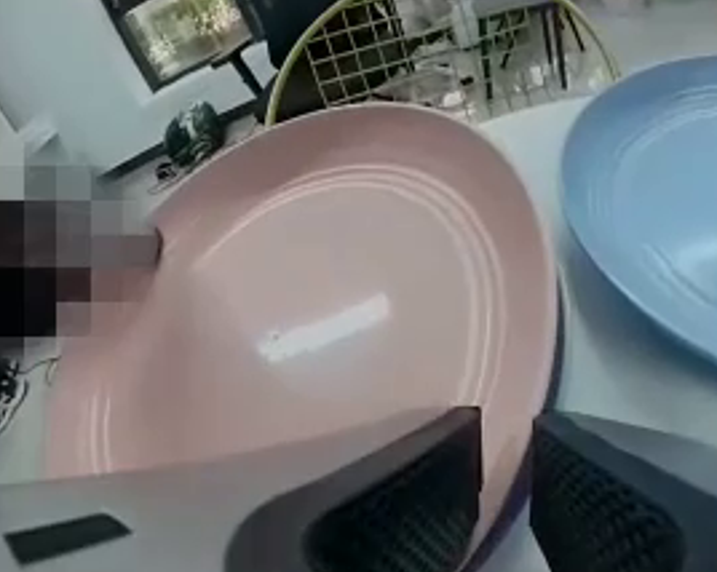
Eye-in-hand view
1. Does the gap between the lens and the point at (391, 28) exceed 1.7ft?
Yes
2. Which is further off, the point at (218, 316) or the point at (159, 116)?
point at (159, 116)
3. If I'm looking through this camera, how far away is the point at (239, 84) (feet)? No need to be exact. Leave out the unit.
9
4. Which is at less depth: the point at (153, 6) or the point at (477, 351)?
point at (477, 351)
5. Distance of the point at (458, 316) from camera < 0.9ft?
Yes
